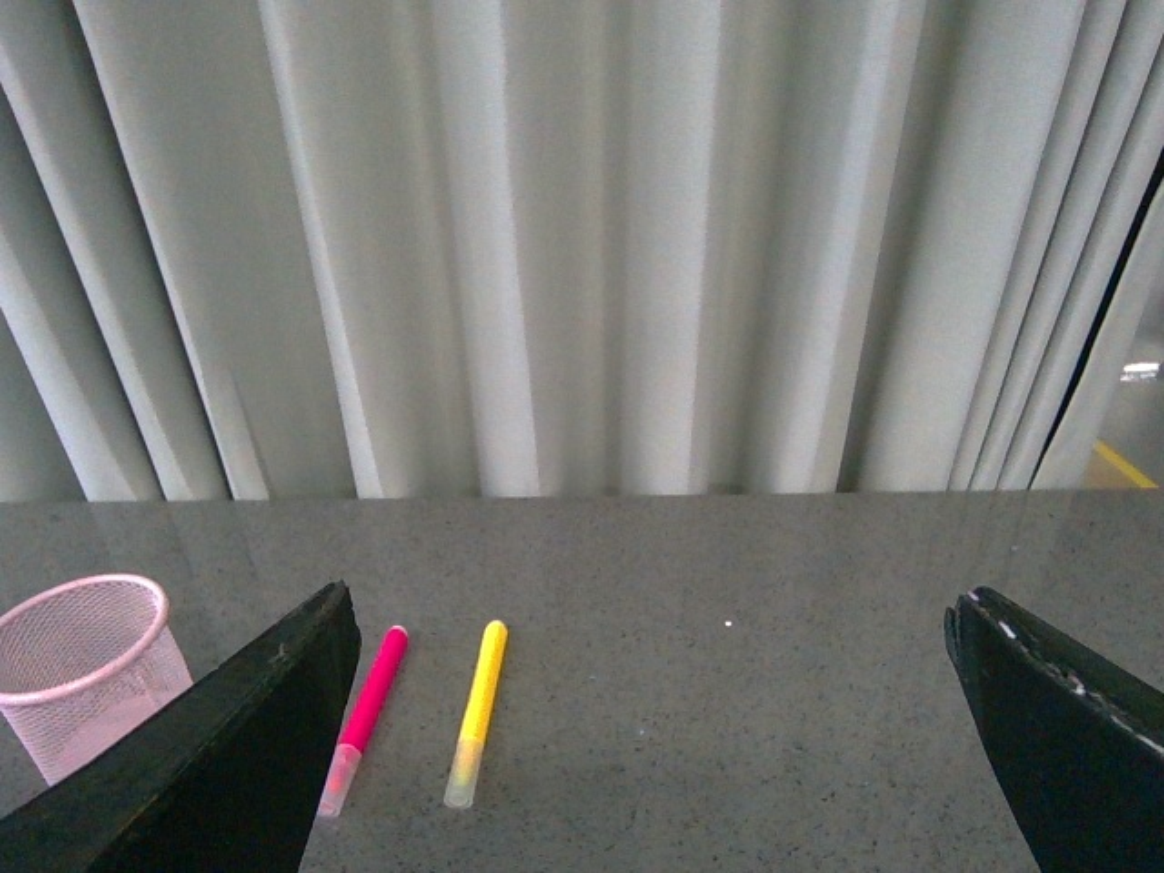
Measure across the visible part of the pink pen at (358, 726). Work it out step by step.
Real size ≈ 12.9 cm
Edges: (323, 815), (399, 628)
Size in pixels = √((399 − 323)² + (815 − 628)²) = 202 px
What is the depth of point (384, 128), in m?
0.542
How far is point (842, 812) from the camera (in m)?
0.383
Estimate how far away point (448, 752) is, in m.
0.420
